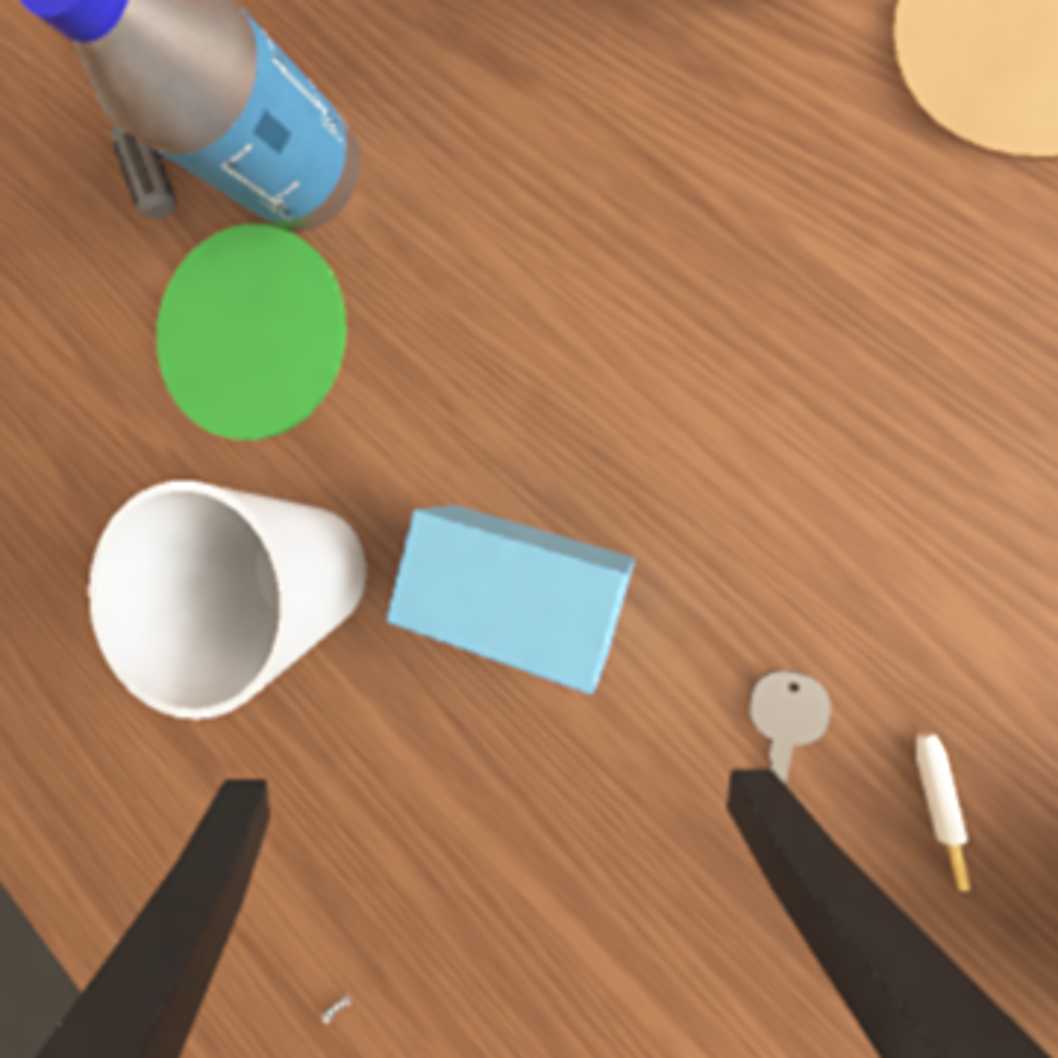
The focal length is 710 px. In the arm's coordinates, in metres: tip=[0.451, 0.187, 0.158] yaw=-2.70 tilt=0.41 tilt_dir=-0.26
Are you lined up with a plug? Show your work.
Plug: pixel (941, 803)
Going straight down, the gripper lands at: (578, 651)
Offset right in the image ~ 0.121 m
Offset up in the image ~ -0.058 m
Image right, in the arm's axes = (cos(yaw), sin(yaw)) = (cos(-2.70), sin(-2.70)) = (-0.904, -0.427)
Image up, in the arm's axes = (-sin(yaw), cos(yaw)) = (0.427, -0.904)
Move = offset right * image right + offset up * image up = 0.121 * (-0.904, -0.427) + (-0.058) * (0.427, -0.904) = (-0.134, 0.001) m
New position = tip + move = (0.451, 0.187) + (-0.134, 0.001) = (0.317, 0.188) m
Distance to move = sqrt((-0.134)**2 + 0.001**2) = 0.134 m
Lined up (within 0.02 m)? 0.134 >= 0.02, so no
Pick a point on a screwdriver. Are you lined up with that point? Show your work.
Screwdriver: pixel (145, 174)
Going straight down, the gripper lands at: (578, 651)
Offset right in the image ~ -0.207 m
Offset up in the image ~ 0.208 m
Image right, in the arm's axes = (cos(yaw), sin(yaw)) = (cos(-2.70), sin(-2.70)) = (-0.904, -0.427)
Image up, in the arm's axes = (-sin(yaw), cos(yaw)) = (0.427, -0.904)
Move = offset right * image right + offset up * image up = -0.207 * (-0.904, -0.427) + 0.208 * (0.427, -0.904) = (0.276, -0.100) m
New position = tip + move = (0.451, 0.187) + (0.276, -0.100) = (0.727, 0.087) m
Distance to move = sqrt(0.276**2 + (-0.100)**2) = 0.294 m
Lined up (within 0.02 m)? 0.294 >= 0.02, so no
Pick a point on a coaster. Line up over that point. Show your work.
Coaster: pixel (251, 333)
Going straight down, the gripper lands at: (578, 651)
Offset right in the image ~ -0.160 m
Offset up in the image ~ 0.132 m
Image right, in the arm's axes = (cos(yaw), sin(yaw)) = (cos(-2.70), sin(-2.70)) = (-0.904, -0.427)
Image up, in the arm's axes = (-sin(yaw), cos(yaw)) = (0.427, -0.904)
Move = offset right * image right + offset up * image up = -0.160 * (-0.904, -0.427) + 0.132 * (0.427, -0.904) = (0.201, -0.051) m
New position = tip + move = (0.451, 0.187) + (0.201, -0.051) = (0.652, 0.136) m
Distance to move = sqrt(0.201**2 + (-0.051)**2) = 0.207 m
Lined up already (within 0.02 m)? 0.207 >= 0.02, so no
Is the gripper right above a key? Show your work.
Key: pixel (789, 712)
Going straight down, the gripper lands at: (578, 651)
Offset right in the image ~ 0.073 m
Offset up in the image ~ -0.031 m
Image right, in the arm's axes = (cos(yaw), sin(yaw)) = (cos(-2.70), sin(-2.70)) = (-0.904, -0.427)
Image up, in the arm's axes = (-sin(yaw), cos(yaw)) = (0.427, -0.904)
Move = offset right * image right + offset up * image up = 0.073 * (-0.904, -0.427) + (-0.031) * (0.427, -0.904) = (-0.079, -0.003) m
New position = tip + move = (0.451, 0.187) + (-0.079, -0.003) = (0.372, 0.184) m
Distance to move = sqrt((-0.079)**2 + (-0.003)**2) = 0.079 m
Lined up (within 0.02 m)? 0.079 >= 0.02, so no
